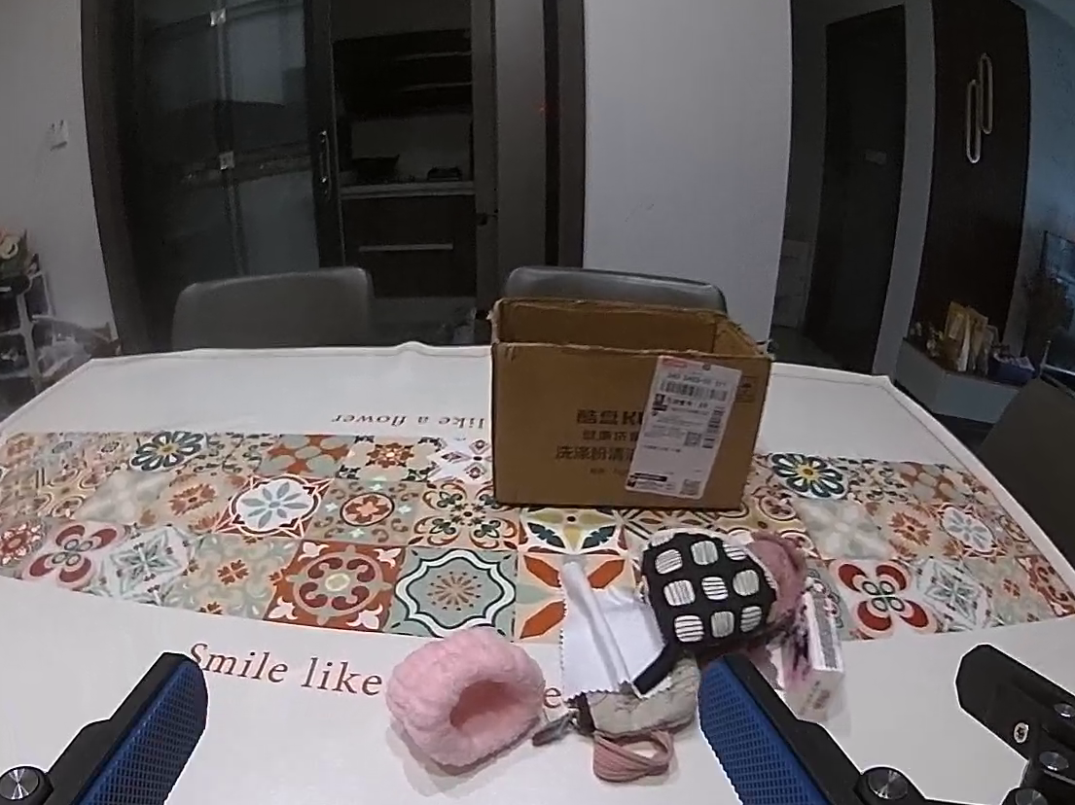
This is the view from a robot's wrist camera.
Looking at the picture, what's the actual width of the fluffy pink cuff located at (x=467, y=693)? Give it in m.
0.079
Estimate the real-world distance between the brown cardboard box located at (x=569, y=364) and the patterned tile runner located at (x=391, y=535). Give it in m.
0.204
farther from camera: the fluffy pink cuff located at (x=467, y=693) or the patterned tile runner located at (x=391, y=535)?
patterned tile runner
